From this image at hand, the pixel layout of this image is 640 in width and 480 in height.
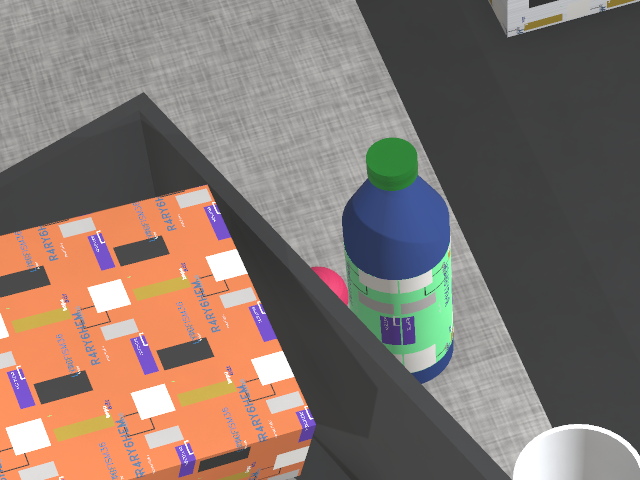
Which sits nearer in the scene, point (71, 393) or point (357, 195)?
point (71, 393)

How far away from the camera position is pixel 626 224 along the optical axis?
8.318 feet

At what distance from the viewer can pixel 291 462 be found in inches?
48.37

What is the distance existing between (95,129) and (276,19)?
0.32 metres

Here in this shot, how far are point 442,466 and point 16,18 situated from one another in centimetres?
59.5

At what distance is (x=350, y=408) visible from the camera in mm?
1301

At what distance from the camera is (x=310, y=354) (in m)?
1.31

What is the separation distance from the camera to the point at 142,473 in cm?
116.6

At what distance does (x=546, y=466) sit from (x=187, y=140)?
28.8 cm

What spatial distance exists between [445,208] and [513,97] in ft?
4.44

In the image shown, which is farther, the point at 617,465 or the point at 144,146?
the point at 144,146

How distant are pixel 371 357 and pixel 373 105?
0.38 meters

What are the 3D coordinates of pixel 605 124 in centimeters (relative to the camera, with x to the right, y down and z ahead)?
(33.8, -13.7, 263.2)

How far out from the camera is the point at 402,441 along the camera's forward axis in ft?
4.11

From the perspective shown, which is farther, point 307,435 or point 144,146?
point 144,146

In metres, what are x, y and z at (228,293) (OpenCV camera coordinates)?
(-0.051, 0.030, 1.237)

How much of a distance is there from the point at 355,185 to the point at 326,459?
22.5 centimetres

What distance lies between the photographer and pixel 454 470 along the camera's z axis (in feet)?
3.95

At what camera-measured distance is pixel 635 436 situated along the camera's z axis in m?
2.35

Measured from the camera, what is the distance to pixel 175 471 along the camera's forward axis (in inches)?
46.40

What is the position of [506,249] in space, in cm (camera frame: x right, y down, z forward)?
(21.2, 1.1, 252.4)
